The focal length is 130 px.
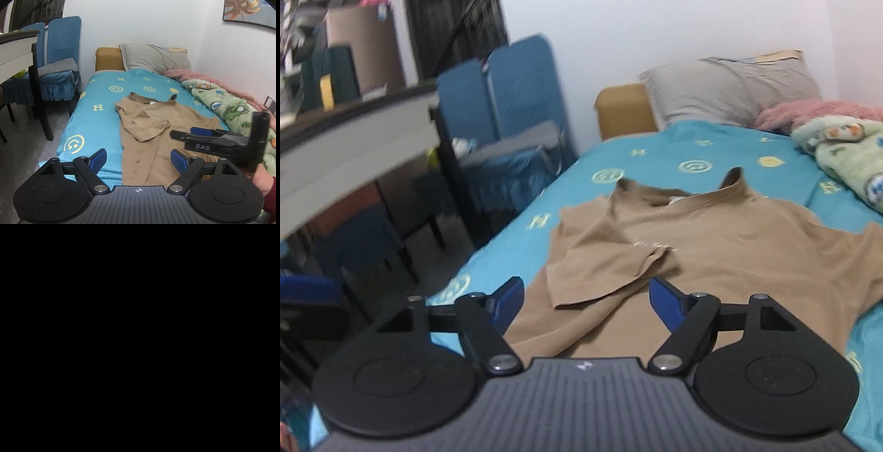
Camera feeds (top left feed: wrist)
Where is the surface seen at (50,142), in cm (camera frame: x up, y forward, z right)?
(-15.8, 77.0, -64.6)

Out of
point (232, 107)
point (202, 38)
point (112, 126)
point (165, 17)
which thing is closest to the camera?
point (112, 126)

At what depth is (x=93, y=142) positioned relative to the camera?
13.89 inches

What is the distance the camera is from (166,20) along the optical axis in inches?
37.87

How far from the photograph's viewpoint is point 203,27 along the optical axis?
101.4 cm

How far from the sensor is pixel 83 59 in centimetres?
107.4

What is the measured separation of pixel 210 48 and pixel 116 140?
130.4 centimetres

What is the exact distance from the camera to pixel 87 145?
0.340 m

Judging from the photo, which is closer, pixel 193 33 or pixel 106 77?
pixel 106 77

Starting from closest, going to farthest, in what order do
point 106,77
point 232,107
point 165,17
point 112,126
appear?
point 112,126, point 232,107, point 106,77, point 165,17

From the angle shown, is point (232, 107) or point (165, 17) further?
point (165, 17)

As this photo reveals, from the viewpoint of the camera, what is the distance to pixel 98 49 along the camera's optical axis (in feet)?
3.259

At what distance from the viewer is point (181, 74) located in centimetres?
93.8

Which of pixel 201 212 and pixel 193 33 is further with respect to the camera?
pixel 193 33

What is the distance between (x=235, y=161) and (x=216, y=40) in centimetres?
129.2

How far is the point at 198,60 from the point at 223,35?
1.515 ft

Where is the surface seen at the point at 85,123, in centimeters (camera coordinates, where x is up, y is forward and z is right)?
(-1.2, 41.5, -18.4)

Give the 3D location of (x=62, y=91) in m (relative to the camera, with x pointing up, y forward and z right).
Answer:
(0.222, 0.827, -0.580)

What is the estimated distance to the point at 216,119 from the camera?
55.5 cm

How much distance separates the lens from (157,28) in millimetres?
1003

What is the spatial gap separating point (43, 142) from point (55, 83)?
17.50 inches

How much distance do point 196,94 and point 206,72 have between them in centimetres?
62.1

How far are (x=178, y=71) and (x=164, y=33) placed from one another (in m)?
0.475
